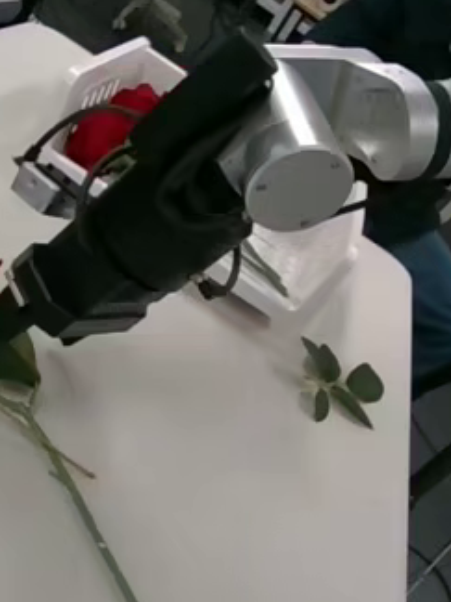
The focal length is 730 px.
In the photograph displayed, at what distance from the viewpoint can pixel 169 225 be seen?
0.449 meters

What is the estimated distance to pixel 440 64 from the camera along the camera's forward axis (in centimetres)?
139.7

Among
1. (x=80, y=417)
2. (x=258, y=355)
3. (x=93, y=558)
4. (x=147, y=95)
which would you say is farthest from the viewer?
(x=147, y=95)

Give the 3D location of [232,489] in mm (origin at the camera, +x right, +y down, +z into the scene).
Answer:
(5, 155, 606)

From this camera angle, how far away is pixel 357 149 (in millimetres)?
492

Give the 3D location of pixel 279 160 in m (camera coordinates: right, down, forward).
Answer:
(0.029, -0.078, 0.404)

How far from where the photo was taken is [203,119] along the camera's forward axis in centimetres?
42.5

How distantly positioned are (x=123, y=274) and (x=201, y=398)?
22.5 cm

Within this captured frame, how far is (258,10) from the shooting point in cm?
492.2

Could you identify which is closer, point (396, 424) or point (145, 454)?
point (145, 454)

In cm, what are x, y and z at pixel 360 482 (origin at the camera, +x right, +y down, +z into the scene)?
(12.8, 17.2, 70.9)

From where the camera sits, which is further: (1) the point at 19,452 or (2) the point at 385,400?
(2) the point at 385,400

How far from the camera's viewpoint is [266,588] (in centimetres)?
54.9

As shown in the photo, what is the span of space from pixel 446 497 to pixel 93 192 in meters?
1.813

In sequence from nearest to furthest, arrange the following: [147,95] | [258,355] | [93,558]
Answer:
[93,558] < [258,355] < [147,95]

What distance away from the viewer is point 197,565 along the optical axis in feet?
1.738

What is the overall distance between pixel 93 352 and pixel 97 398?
5.4 centimetres

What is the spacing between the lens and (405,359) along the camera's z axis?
0.952 m

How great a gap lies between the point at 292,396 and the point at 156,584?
0.961 ft

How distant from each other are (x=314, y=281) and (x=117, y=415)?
31.0 cm

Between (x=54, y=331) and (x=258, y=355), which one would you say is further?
(x=258, y=355)

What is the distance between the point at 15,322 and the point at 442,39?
1.158 m

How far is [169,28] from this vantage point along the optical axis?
3988mm
